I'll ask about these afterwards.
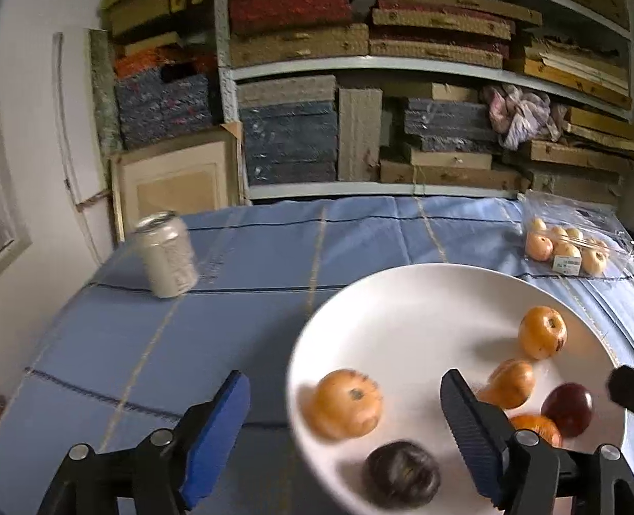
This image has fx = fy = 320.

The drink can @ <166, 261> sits 324 mm from the camera.
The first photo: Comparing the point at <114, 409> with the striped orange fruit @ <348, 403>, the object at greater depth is the point at <114, 409>.
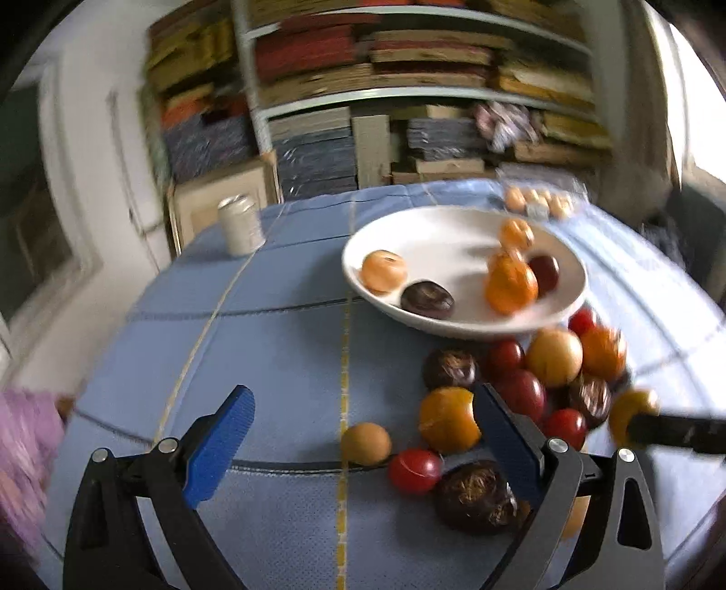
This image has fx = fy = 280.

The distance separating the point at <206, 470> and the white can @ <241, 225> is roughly 384 mm.
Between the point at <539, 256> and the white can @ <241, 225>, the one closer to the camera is the point at <539, 256>.
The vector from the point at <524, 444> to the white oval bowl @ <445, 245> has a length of 300 mm.
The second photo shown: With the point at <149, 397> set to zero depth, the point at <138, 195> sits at 780 mm.
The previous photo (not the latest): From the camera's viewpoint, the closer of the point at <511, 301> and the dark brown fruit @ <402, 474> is the dark brown fruit @ <402, 474>.
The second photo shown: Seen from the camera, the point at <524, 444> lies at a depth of 67 mm.
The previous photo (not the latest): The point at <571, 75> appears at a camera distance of 821 mm.
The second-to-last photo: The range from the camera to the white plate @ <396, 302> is 278 mm.
